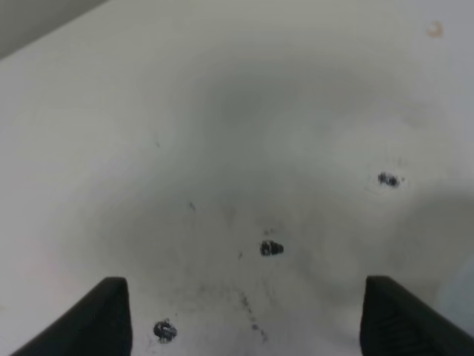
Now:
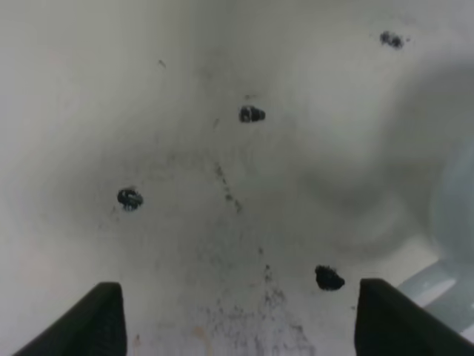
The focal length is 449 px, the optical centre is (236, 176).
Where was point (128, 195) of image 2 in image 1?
[163, 328]
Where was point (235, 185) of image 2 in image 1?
[260, 315]
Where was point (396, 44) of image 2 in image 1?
[393, 183]
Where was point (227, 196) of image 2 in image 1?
[254, 326]
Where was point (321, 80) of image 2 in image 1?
[330, 216]
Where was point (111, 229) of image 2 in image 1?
out of view
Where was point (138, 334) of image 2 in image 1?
out of view
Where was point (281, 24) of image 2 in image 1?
[291, 169]
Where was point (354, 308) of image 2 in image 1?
out of view
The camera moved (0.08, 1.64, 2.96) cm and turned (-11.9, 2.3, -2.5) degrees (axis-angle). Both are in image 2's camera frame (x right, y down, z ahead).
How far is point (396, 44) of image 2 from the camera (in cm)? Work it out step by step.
In image 1: (393, 183)
Lens distortion: small
Corrected for the turn = (393, 183) rotated by (11.9, -2.3, 2.5) degrees = (377, 96)
Shift in y = 96 − 44 = 52 px
Pixels from centre = 96 − 176 = -80 px
Depth = (focal length × move down − pixels from centre × move ahead) ÷ shift = (449 × 1.64 − (-80) × 2.96) ÷ 52 = (736.36 − (-236.8)) ÷ 52 = 973.16 ÷ 52 = 18.7 cm
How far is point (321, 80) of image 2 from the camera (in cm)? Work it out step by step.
In image 1: (330, 216)
Lens distortion: small
Corrected for the turn = (330, 216) rotated by (11.9, -2.3, 2.5) degrees = (312, 126)
Shift in y = 126 − 80 = 46 px
Pixels from centre = 126 − 176 = -50 px
Depth = (focal length × move down − pixels from centre × move ahead) ÷ shift = (449 × 1.64 − (-50) × 2.96) ÷ 46 = (736.36 − (-148)) ÷ 46 = 884.36 ÷ 46 = 19.2 cm
